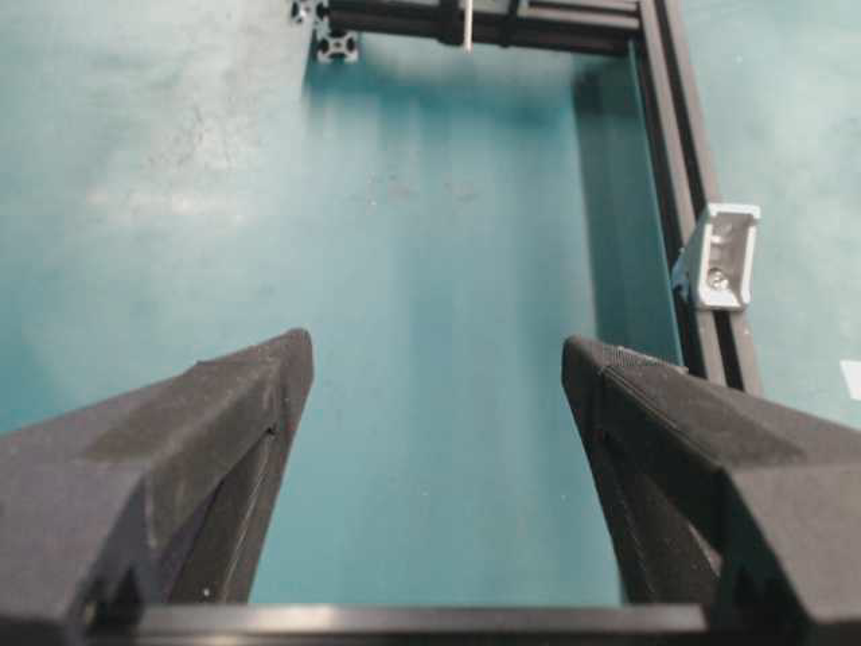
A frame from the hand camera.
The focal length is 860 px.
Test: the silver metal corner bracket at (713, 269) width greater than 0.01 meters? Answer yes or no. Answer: Yes
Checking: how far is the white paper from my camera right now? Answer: 0.343 meters
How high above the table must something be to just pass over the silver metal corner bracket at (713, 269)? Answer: 0.061 meters
